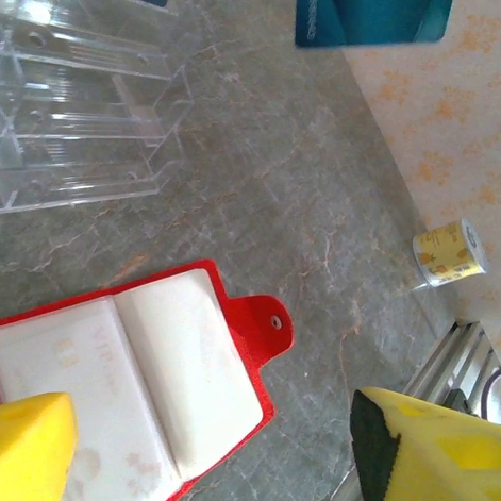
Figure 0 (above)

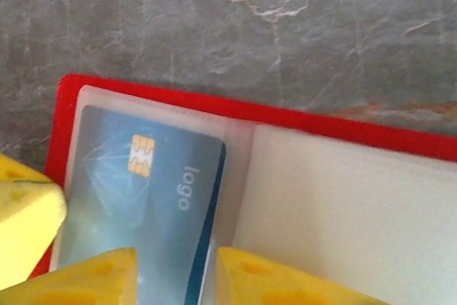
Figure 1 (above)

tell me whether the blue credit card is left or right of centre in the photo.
Left.

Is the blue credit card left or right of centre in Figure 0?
Right.

